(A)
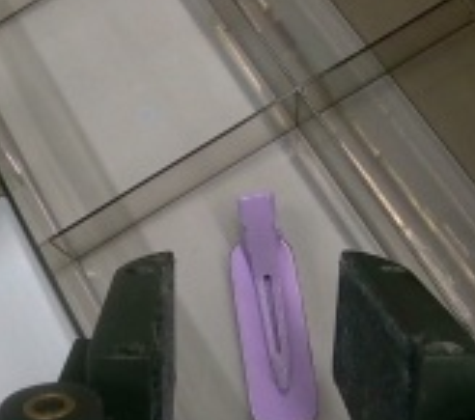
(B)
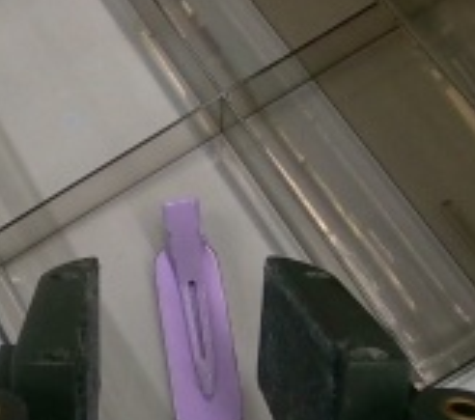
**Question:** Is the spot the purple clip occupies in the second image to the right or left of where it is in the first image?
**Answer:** left

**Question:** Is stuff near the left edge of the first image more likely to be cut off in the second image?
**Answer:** yes

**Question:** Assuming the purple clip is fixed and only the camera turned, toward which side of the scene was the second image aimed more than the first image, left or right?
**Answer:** right

